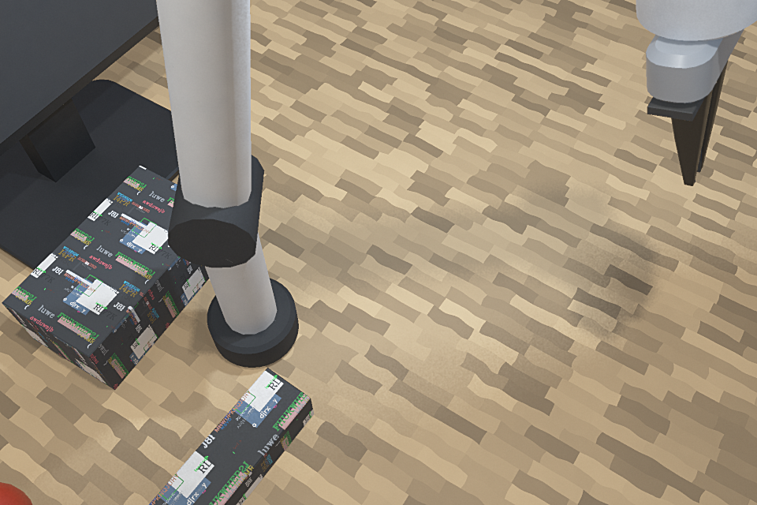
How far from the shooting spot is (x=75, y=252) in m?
0.60

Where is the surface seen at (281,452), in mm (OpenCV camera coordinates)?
(-77, 159, 568)

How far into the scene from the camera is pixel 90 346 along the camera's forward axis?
55.1 centimetres

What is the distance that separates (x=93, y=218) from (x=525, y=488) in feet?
1.39

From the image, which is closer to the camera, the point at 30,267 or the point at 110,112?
the point at 30,267

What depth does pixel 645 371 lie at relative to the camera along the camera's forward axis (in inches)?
24.01

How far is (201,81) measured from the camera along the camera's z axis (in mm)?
359

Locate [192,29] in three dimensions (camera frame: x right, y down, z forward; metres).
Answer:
(-0.086, -0.103, 0.332)

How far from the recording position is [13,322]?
63.7 centimetres

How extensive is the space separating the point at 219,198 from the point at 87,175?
34.2 centimetres

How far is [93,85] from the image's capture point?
0.79 meters

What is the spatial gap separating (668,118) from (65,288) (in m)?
0.62

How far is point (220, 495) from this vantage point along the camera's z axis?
1.698 feet

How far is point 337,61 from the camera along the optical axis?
82.3 centimetres

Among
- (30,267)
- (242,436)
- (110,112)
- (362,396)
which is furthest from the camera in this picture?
(110,112)

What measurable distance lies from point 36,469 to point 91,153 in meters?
0.32

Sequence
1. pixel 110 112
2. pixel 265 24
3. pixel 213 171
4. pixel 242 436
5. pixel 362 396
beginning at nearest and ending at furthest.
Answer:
1. pixel 213 171
2. pixel 242 436
3. pixel 362 396
4. pixel 110 112
5. pixel 265 24

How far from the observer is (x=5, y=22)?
0.57 metres

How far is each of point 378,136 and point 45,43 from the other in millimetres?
325

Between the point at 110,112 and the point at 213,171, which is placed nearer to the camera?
the point at 213,171

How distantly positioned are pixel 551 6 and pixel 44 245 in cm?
63.7

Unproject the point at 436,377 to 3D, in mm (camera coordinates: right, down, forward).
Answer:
(49, 106, 607)
